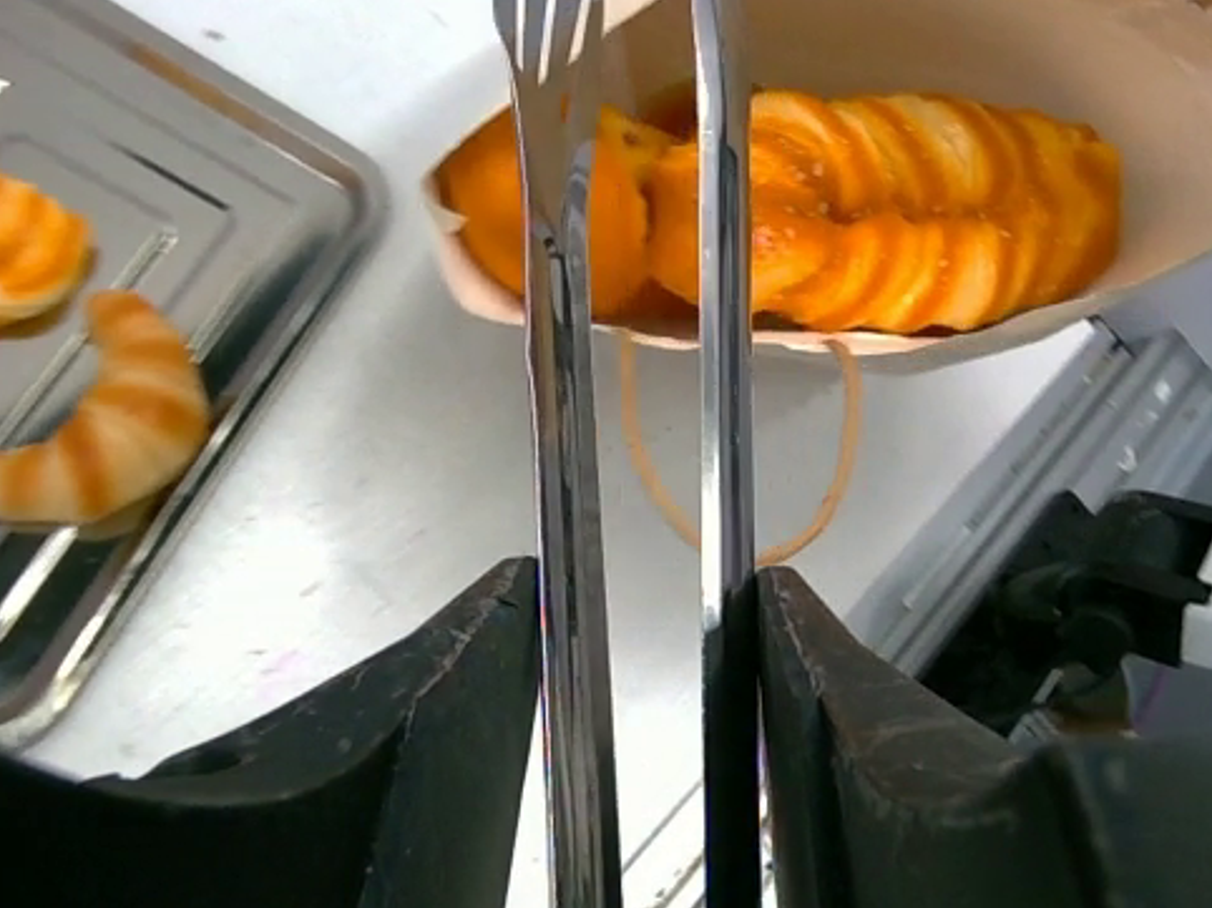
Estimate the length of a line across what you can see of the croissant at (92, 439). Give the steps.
True span: about 10.6 cm
Opposite edges: (26, 524), (177, 332)
Span in pixels = sqrt((177 - 26)^2 + (524 - 332)^2) = 244 px
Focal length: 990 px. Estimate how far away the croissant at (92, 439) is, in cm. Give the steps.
Depth = focal length * true span / span in pixels = 990 * 10.6 / 244 = 43.0 cm
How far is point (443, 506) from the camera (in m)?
0.515
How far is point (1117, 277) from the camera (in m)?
0.427
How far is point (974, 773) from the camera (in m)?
0.073
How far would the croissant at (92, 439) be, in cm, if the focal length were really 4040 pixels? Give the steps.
Depth = focal length * true span / span in pixels = 4040 * 10.6 / 244 = 175.5 cm
